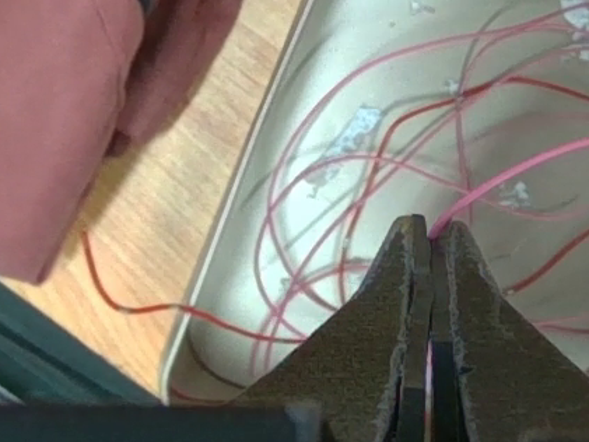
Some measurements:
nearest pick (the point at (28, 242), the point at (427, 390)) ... The point at (427, 390).
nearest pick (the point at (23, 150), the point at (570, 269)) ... The point at (23, 150).
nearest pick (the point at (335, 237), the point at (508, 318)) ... The point at (508, 318).
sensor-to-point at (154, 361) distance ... 32.6 centimeters.
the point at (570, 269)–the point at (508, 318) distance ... 22.4 centimeters.
